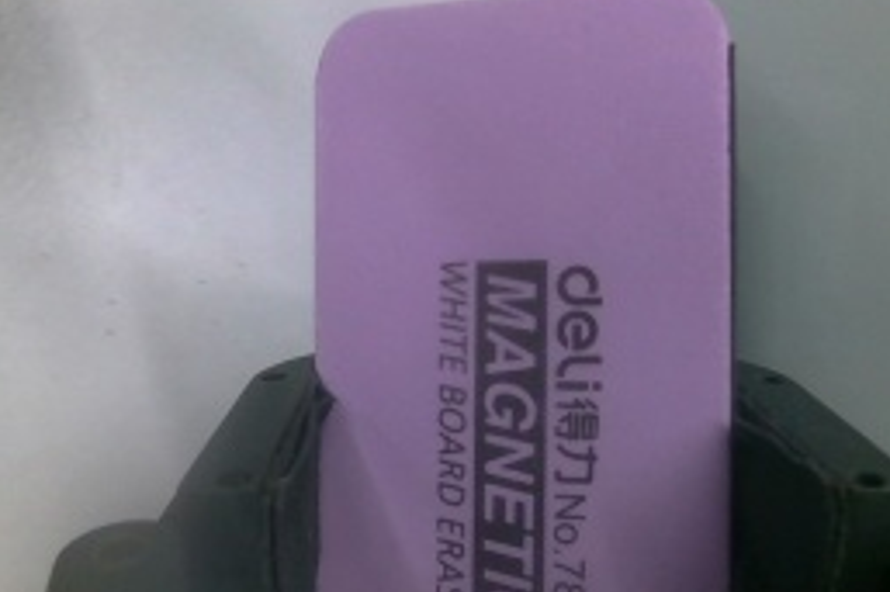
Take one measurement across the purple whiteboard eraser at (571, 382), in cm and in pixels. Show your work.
Actual size ≈ 4.5 cm
Endpoints: (327, 382), (728, 382)
Size in the image = 728 - 327 = 401 px
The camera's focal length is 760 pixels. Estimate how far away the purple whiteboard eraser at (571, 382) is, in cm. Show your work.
Depth = focal length × actual size / size in the image = 760 × 4.5 / 401 = 8.5 cm
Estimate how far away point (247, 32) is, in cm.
21.9
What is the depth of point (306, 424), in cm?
8.3
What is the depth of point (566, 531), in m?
0.08
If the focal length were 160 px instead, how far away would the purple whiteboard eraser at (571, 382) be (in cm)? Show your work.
Depth = focal length × actual size / size in the image = 160 × 4.5 / 401 = 1.8 cm
